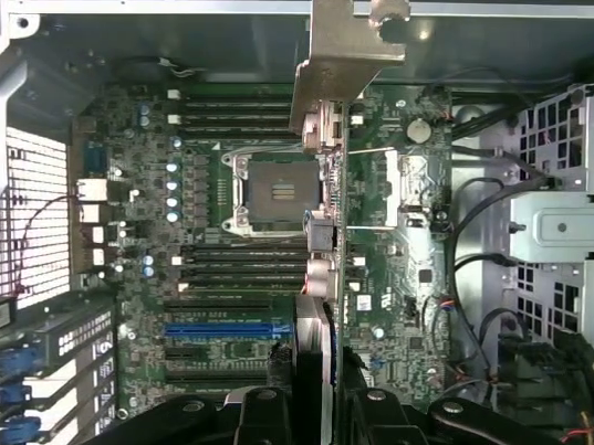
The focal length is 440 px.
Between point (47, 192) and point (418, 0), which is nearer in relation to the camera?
point (418, 0)

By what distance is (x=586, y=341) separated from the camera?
287mm

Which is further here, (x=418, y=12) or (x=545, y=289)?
(x=545, y=289)

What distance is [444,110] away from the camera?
359 millimetres

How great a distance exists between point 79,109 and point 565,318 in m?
0.385

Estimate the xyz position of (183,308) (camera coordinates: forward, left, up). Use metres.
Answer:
(0.361, 0.095, -0.072)

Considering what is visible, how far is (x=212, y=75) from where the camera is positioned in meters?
0.352

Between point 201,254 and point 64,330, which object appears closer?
point 64,330

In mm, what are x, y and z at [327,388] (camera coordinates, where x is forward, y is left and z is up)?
(125, -9, -48)

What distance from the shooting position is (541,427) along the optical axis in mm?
307

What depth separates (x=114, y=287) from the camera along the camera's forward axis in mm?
365

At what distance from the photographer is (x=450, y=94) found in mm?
373

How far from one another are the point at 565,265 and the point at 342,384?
0.269 meters

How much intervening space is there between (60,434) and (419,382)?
0.913 ft

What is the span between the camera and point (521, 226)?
0.965 ft

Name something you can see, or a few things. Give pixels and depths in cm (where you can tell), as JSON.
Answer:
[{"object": "green motherboard", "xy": [139, 181], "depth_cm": 36.4}, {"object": "gpu", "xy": [320, 243]}, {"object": "silver metal bracket", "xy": [343, 42], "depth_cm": 11.0}]

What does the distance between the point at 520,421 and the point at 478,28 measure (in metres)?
0.265

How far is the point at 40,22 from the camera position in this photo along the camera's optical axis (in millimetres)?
216
